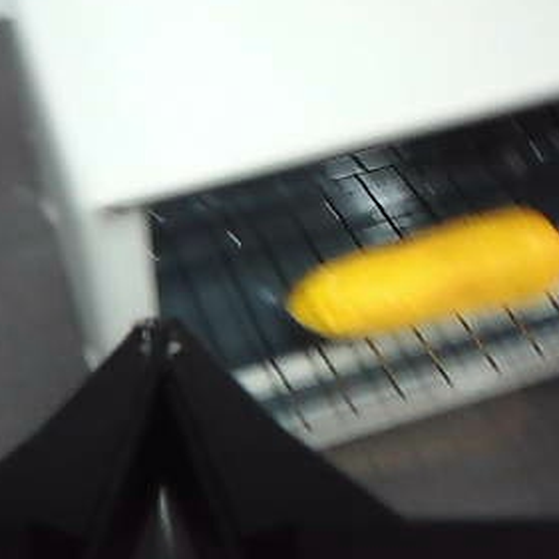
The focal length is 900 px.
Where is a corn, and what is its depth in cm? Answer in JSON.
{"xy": [492, 259], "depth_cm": 41.7}
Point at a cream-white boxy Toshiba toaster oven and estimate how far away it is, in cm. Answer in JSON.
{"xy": [271, 94], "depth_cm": 37.2}
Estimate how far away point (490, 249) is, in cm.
41.9
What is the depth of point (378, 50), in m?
0.388
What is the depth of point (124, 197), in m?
0.336
